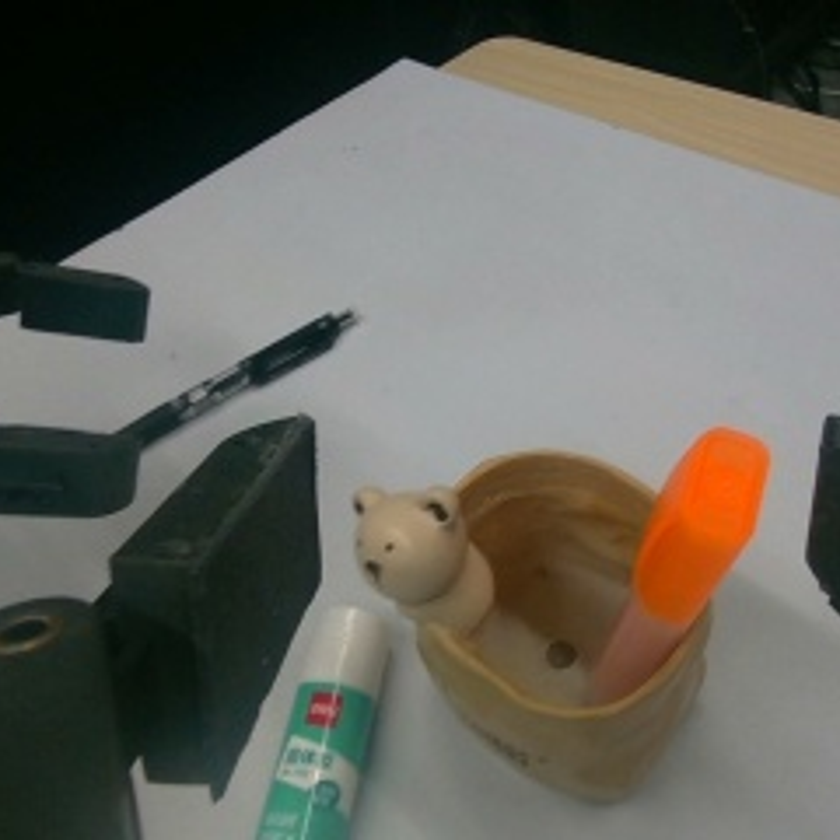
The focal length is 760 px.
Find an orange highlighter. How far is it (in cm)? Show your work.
Position in the image: (684, 540)
Edges: (639, 552), (717, 591)
Size in pixels = √((717 − 639)² + (591 − 552)²) = 87 px
Real size ≈ 1.7 cm
Distance = focal length × real size ÷ size in pixels = 760 × 1.7 ÷ 87 = 14.9 cm
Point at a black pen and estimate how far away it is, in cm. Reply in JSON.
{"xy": [246, 372], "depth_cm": 35.5}
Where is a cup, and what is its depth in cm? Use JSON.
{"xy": [579, 719], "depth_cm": 16.5}
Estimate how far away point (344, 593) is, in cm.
28.0
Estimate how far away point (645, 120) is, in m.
0.491
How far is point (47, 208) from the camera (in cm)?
91.1
